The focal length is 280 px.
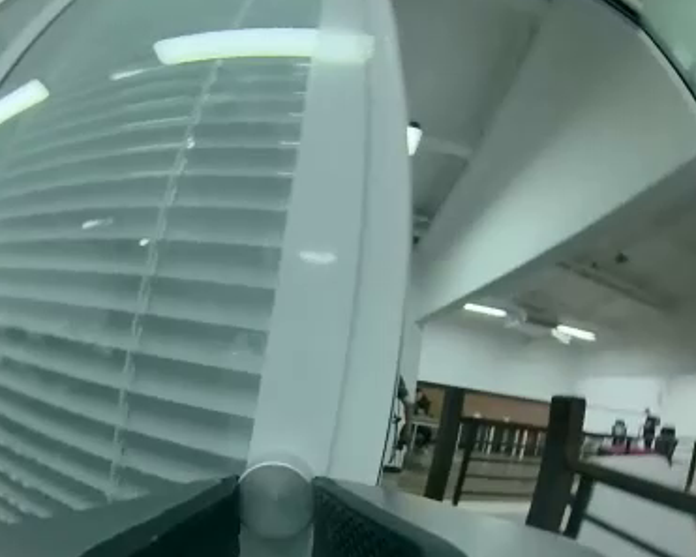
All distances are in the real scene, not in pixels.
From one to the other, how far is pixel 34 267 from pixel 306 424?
0.21 metres

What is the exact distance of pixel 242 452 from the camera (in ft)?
0.35

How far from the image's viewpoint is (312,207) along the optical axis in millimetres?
141

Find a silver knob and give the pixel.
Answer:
(278, 501)

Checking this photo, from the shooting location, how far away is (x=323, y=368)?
0.386 feet

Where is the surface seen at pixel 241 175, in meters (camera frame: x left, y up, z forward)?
(0.062, 0.065, 0.164)

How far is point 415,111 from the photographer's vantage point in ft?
9.74

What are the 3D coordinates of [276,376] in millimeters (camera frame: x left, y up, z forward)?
(30, -42, 114)

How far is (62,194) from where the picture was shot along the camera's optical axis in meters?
0.14

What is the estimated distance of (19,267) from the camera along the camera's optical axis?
11.9 centimetres

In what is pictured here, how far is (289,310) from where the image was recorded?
12.3cm

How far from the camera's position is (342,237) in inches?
5.40
